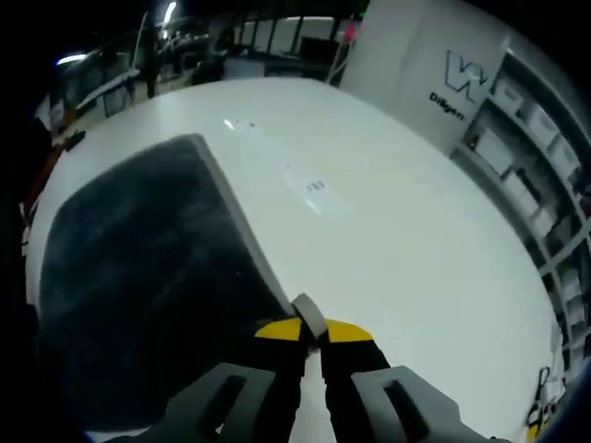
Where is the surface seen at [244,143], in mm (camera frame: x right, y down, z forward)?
(-102, -140, 283)

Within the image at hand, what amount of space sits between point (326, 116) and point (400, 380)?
51.0 cm

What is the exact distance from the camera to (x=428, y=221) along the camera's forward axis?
0.867ft

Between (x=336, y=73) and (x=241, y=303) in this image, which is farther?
(x=336, y=73)

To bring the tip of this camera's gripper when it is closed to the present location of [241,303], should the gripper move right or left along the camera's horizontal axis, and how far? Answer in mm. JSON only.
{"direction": "left", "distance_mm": 63}

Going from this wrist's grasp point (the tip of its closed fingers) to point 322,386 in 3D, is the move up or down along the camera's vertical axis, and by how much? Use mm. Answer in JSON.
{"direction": "down", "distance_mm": 67}

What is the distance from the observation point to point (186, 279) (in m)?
0.137

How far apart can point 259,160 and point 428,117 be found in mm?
2266

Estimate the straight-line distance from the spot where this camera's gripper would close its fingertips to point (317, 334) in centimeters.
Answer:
4.7

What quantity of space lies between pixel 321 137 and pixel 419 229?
0.796 ft

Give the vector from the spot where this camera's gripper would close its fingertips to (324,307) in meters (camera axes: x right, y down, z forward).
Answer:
(0.003, 0.012, 0.031)

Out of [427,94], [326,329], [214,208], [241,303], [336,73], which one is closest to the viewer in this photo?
[326,329]

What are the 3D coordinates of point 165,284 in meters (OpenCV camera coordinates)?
(-0.119, 0.046, 0.128)

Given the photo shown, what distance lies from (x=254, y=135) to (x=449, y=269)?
374mm

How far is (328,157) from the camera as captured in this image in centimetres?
30.3

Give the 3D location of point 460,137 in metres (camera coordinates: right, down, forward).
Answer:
(1.477, -0.902, 1.302)

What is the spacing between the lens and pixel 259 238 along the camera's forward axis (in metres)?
0.187

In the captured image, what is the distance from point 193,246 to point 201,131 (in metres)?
0.257

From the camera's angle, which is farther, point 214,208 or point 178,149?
point 178,149

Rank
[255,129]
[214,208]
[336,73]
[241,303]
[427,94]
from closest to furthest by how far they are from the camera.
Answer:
[241,303] < [214,208] < [255,129] < [427,94] < [336,73]

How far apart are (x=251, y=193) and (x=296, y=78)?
85.7cm

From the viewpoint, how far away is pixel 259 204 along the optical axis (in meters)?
0.212

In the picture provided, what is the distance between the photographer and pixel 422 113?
1633mm

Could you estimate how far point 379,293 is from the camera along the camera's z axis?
0.580 ft

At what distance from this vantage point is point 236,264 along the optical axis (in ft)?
0.514

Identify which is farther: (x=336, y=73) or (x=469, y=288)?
(x=336, y=73)

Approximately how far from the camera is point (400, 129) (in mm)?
535
